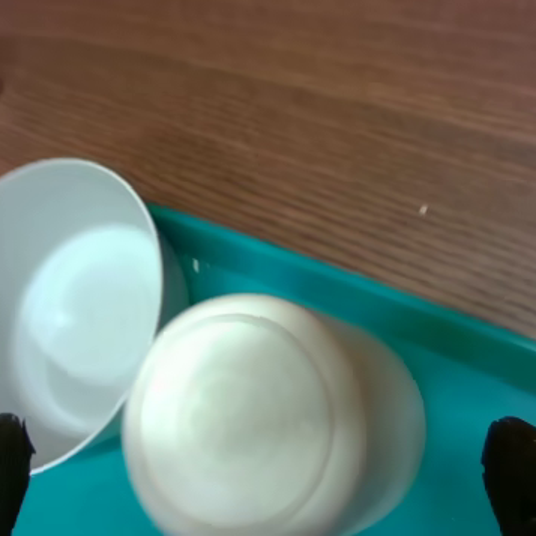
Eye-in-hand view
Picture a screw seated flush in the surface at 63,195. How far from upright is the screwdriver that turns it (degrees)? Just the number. 70
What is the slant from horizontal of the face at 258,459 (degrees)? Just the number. 6
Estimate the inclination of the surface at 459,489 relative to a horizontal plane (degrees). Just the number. 1
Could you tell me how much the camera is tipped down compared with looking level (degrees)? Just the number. 65
